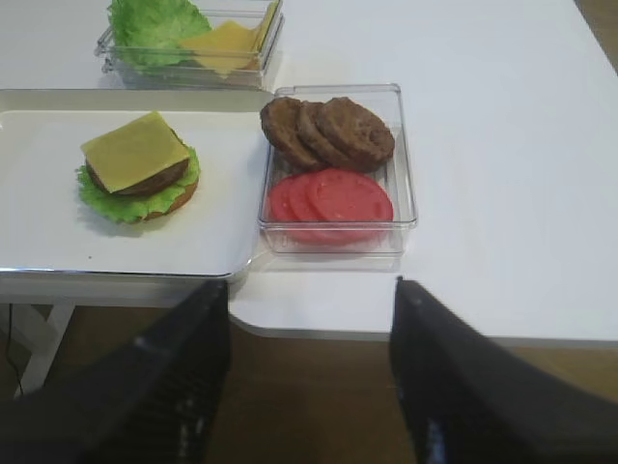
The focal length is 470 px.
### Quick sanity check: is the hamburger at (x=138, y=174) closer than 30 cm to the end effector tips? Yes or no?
No

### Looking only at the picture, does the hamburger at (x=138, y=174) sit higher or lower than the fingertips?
Higher

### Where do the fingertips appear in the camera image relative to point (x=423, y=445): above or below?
Above

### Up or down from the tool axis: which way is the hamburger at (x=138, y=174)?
Down

